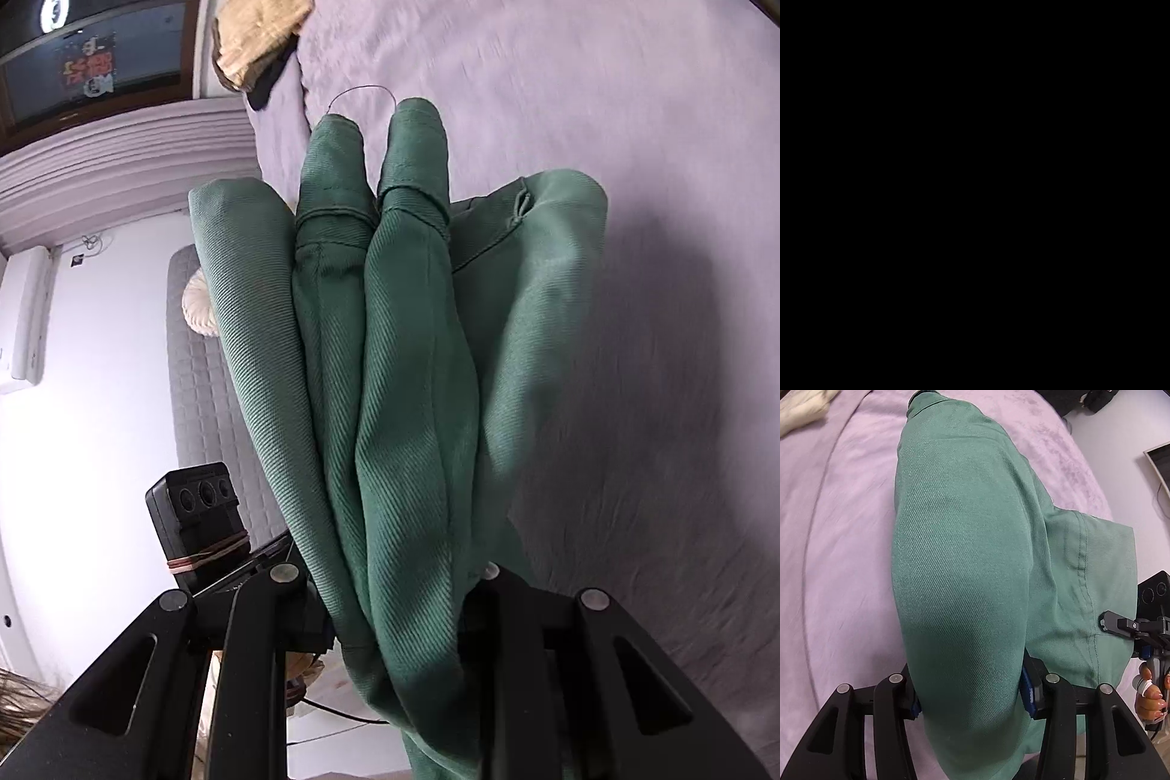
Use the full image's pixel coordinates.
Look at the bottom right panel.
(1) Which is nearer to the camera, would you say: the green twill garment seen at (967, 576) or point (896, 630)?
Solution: green twill garment seen at (967, 576)
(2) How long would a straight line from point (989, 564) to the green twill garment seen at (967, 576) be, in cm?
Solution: 1.1
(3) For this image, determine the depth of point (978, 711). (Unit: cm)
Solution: 7.5
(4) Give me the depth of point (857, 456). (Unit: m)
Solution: 0.190
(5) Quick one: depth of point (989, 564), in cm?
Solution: 7.4
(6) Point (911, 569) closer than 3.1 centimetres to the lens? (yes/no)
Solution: No
